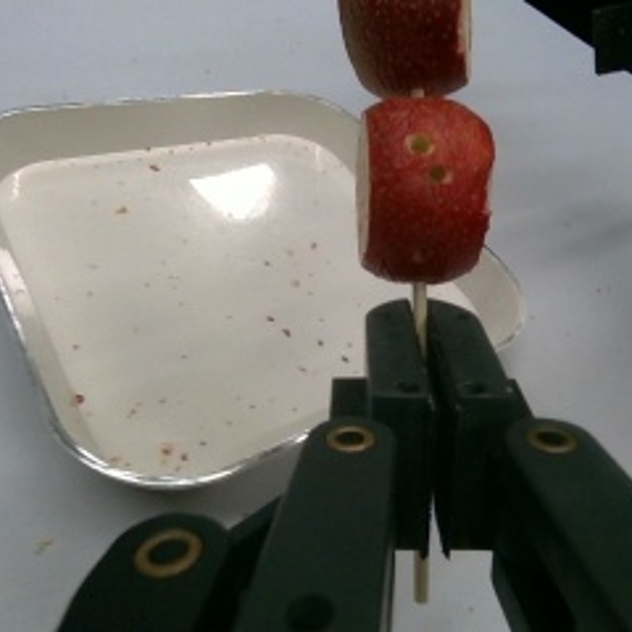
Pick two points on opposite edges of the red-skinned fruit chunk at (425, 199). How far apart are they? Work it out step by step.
Real size ≈ 2.8 cm
Opposite edges: (425, 98), (425, 283)
Size in pixels = 283 - 98 = 185 px
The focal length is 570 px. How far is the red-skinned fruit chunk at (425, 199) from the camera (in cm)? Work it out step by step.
Depth = focal length × real size / size in pixels = 570 × 2.8 / 185 = 8.6 cm
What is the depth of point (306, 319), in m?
0.184
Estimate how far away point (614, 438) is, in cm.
18.9
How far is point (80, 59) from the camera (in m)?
0.256
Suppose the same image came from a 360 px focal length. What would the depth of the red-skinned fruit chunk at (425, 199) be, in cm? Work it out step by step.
Depth = focal length × real size / size in pixels = 360 × 2.8 / 185 = 5.4 cm
